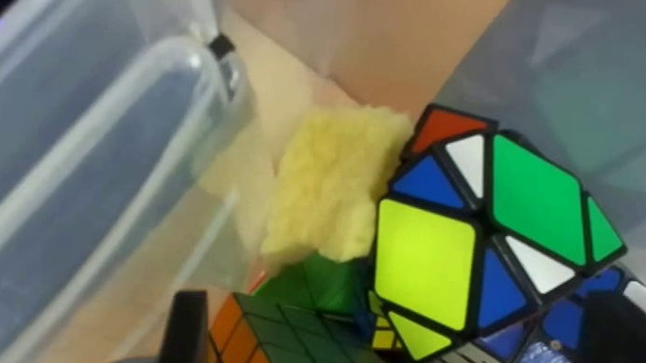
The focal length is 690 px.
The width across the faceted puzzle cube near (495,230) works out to 68 mm.
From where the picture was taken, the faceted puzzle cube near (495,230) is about 190 mm away.
